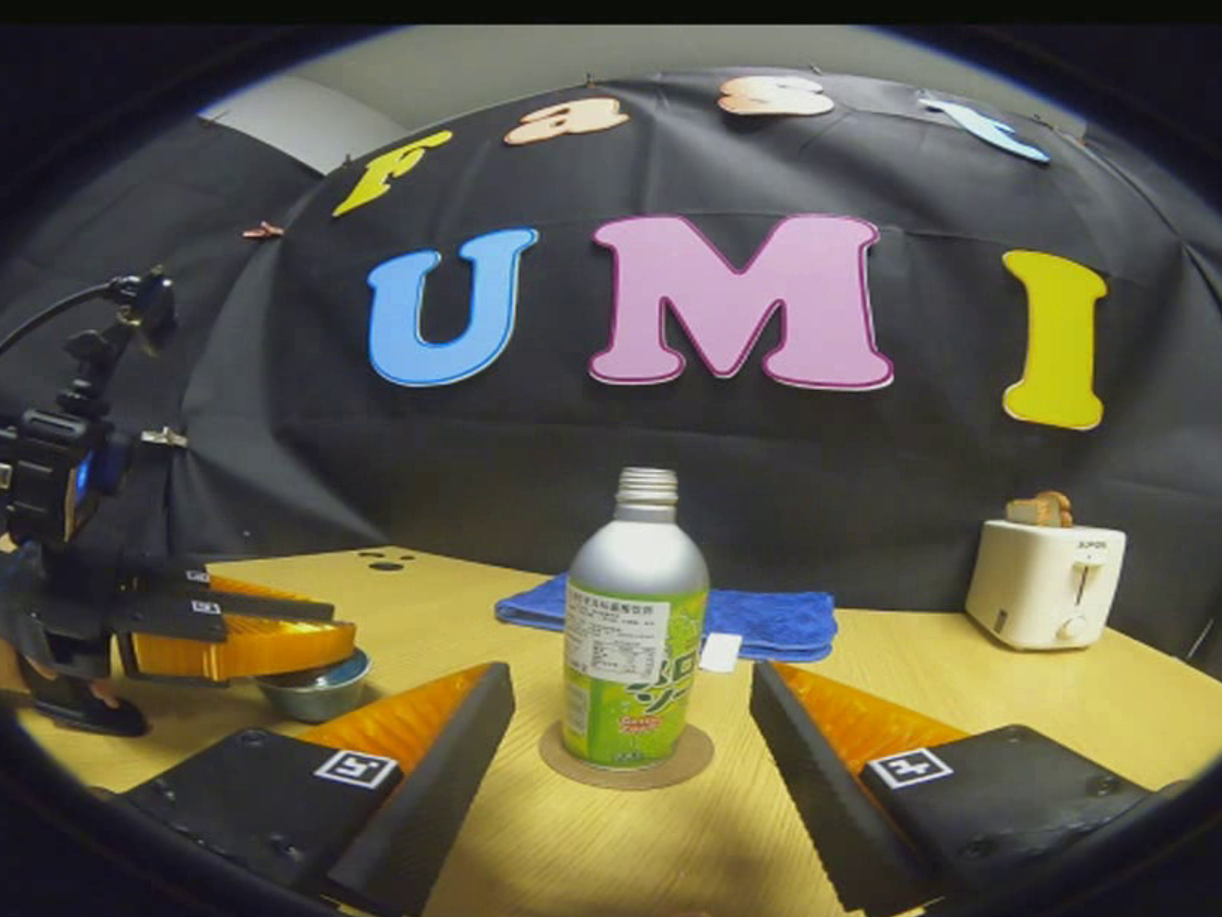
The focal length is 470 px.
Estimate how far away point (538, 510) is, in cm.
66.7
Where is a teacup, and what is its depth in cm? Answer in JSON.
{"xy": [316, 689], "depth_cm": 20.5}
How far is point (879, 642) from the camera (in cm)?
43.3
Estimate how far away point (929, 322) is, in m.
0.452
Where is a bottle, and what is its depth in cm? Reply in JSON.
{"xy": [635, 649], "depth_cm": 20.8}
